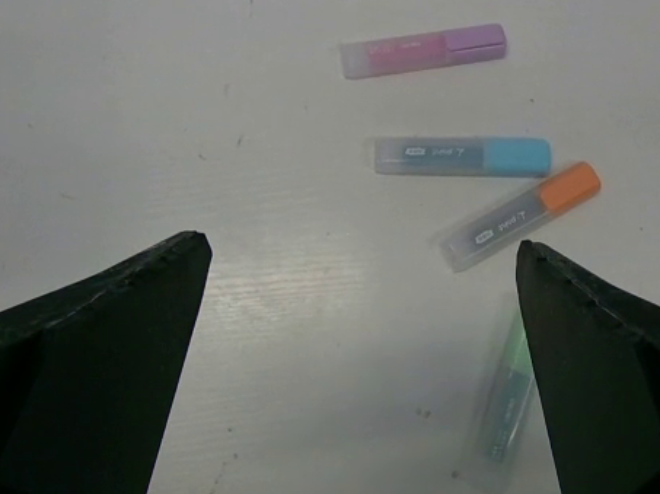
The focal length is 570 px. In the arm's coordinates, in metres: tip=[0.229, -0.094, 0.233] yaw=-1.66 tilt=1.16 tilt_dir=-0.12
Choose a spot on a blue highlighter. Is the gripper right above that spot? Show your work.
Blue highlighter: at (513, 158)
Going straight down, the gripper lands at: (346, 307)
Error right in the picture ≈ 0.108 m
Error up in the picture ≈ 0.097 m
Picture right, in the arm's axes = (cos(yaw), sin(yaw)) = (cos(-1.66), sin(-1.66)) = (-0.089, -0.996)
Picture up, in the arm's axes = (-sin(yaw), cos(yaw)) = (0.996, -0.089)
Move = error right × picture right + error up × picture up = 0.108 × (-0.089, -0.996) + 0.097 × (0.996, -0.089) = (0.087, -0.116) m
Target = tip + move = (0.229, -0.094) + (0.087, -0.116) = (0.316, -0.210) m
Distance to move = √(0.087² + (-0.116)²) = 0.145 m
Lined up (within 0.02 m)? 0.145 ≥ 0.02, so no
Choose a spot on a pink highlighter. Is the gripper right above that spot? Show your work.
Pink highlighter: at (480, 42)
Going straight down, the gripper lands at: (346, 307)
Error right in the picture ≈ 0.088 m
Error up in the picture ≈ 0.182 m
Picture right, in the arm's axes = (cos(yaw), sin(yaw)) = (cos(-1.66), sin(-1.66)) = (-0.089, -0.996)
Picture up, in the arm's axes = (-sin(yaw), cos(yaw)) = (0.996, -0.089)
Move = error right × picture right + error up × picture up = 0.088 × (-0.089, -0.996) + 0.182 × (0.996, -0.089) = (0.173, -0.104) m
Target = tip + move = (0.229, -0.094) + (0.173, -0.104) = (0.402, -0.198) m
Distance to move = √(0.173² + (-0.104)²) = 0.202 m
Lined up (within 0.02 m)? 0.202 ≥ 0.02, so no
